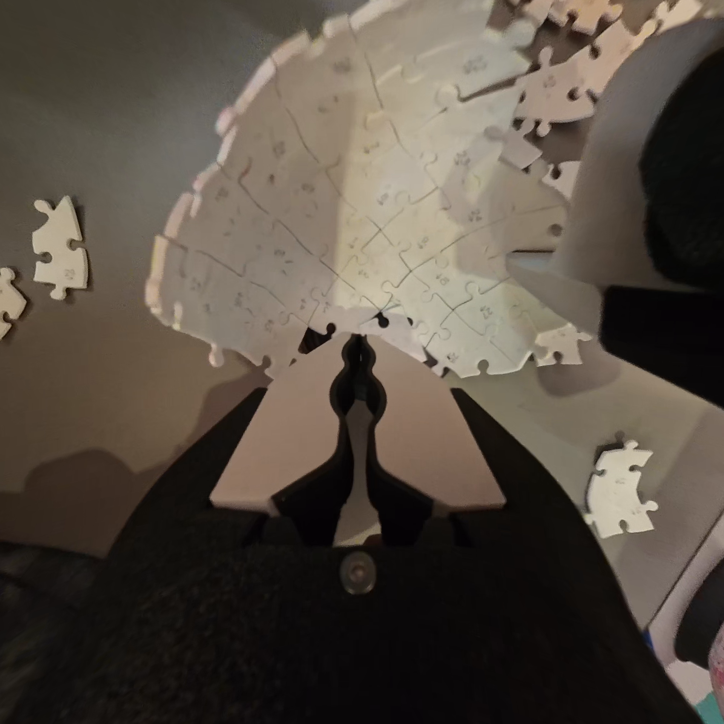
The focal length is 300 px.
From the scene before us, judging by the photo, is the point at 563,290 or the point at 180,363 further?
the point at 180,363

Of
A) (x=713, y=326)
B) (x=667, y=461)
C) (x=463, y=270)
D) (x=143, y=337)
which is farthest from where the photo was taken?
(x=667, y=461)

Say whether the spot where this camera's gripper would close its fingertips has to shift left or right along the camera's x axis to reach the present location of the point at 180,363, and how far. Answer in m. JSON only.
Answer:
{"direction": "left", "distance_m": 0.095}

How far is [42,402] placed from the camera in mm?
159

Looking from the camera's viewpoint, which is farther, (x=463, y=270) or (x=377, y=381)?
(x=463, y=270)

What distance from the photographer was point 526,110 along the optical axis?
145 millimetres

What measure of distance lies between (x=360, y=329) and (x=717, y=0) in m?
0.225

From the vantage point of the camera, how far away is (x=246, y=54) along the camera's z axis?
13.8 cm

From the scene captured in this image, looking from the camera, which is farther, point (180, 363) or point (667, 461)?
point (667, 461)

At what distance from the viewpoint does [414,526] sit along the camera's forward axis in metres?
0.070

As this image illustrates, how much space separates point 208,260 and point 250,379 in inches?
3.65

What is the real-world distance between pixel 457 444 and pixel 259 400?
0.185ft

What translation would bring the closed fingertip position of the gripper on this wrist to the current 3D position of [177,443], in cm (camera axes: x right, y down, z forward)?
(-10.1, 5.5, 2.4)

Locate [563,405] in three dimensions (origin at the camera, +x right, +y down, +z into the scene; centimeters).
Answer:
(11.5, 2.5, 17.2)

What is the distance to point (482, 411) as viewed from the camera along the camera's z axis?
0.285ft

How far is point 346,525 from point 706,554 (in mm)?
221

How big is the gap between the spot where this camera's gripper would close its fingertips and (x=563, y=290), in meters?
0.082

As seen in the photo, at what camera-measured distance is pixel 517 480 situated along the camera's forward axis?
2.69 inches

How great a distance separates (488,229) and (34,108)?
208 mm

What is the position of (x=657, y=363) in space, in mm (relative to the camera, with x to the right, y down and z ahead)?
(61, 0, 63)

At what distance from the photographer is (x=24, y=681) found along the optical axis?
0.173 meters

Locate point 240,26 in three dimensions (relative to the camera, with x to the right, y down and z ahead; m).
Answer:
(-0.054, -0.150, 0.136)

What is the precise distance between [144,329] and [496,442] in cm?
17.0

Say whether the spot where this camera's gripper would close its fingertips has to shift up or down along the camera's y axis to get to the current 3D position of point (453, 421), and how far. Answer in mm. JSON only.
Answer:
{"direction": "down", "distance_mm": 27}

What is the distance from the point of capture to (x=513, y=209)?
0.353 feet

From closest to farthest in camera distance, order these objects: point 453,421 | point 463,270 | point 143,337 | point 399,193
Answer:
point 453,421 → point 399,193 → point 463,270 → point 143,337

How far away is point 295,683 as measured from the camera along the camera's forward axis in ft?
0.127
